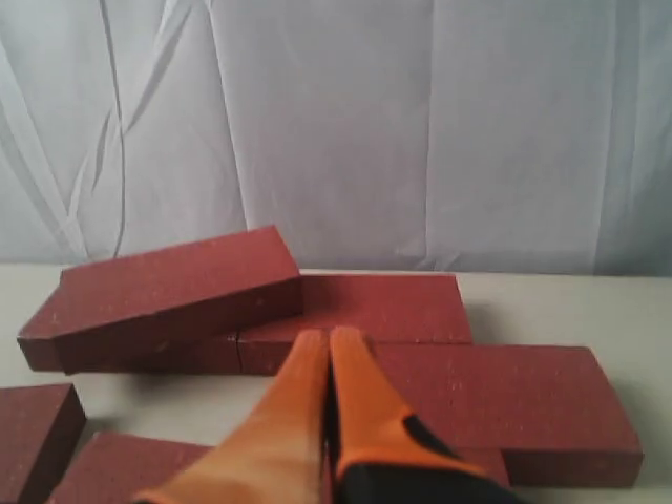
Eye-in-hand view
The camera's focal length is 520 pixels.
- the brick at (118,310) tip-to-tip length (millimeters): 273
